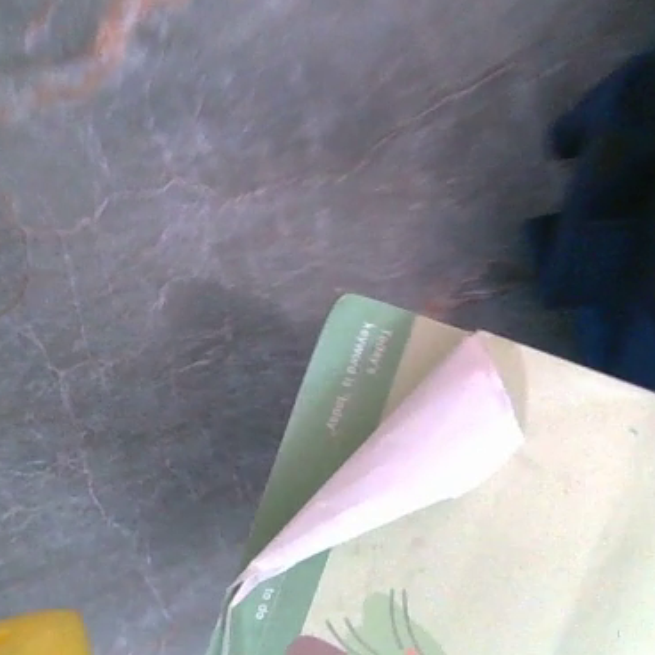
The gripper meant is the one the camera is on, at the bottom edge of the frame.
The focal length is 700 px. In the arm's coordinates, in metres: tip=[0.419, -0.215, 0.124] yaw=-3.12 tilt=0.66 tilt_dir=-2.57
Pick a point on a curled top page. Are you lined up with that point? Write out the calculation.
Curled top page: at (415, 456)
Spot straight below the gripper: (279, 540)
Error right in the picture: about 0.021 m
Error up in the picture: about 0.015 m
Picture right, in the arm's axes = (cos(yaw), sin(yaw)) = (cos(-3.12), sin(-3.12)) = (-1.000, -0.022)
Picture up, in the arm's axes = (-sin(yaw), cos(yaw)) = (0.022, -1.000)
Move = error right * picture right + error up * picture up = 0.021 * (-1.000, -0.022) + 0.015 * (0.022, -1.000) = (-0.021, -0.015) m
New position = tip + move = (0.419, -0.215) + (-0.021, -0.015) = (0.398, -0.230) m
Distance to move = sqrt((-0.021)^2 + (-0.015)^2) = 0.026 m
Lined up (within 0.02 m)? 0.026 >= 0.02, so no
